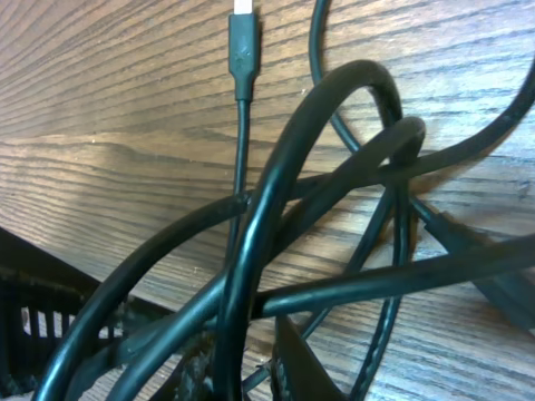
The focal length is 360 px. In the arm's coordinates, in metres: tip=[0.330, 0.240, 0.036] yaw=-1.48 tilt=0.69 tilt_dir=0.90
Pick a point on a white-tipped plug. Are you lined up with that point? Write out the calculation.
White-tipped plug: pixel (241, 32)
Going straight down, the gripper lands at: (321, 295)
Offset right in the image: about -0.033 m
Offset up in the image: about 0.104 m
Image right, in the arm's axes = (cos(yaw), sin(yaw)) = (cos(-1.48), sin(-1.48)) = (0.091, -0.996)
Image up, in the arm's axes = (-sin(yaw), cos(yaw)) = (0.996, 0.091)
Move = offset right * image right + offset up * image up = -0.033 * (0.091, -0.996) + 0.104 * (0.996, 0.091) = (0.101, 0.042) m
Target = tip + move = (0.330, 0.240) + (0.101, 0.042) = (0.431, 0.282) m
Distance to move = sqrt(0.101^2 + 0.042^2) = 0.109 m
Lined up (within 0.02 m)? 0.109 >= 0.02, so no
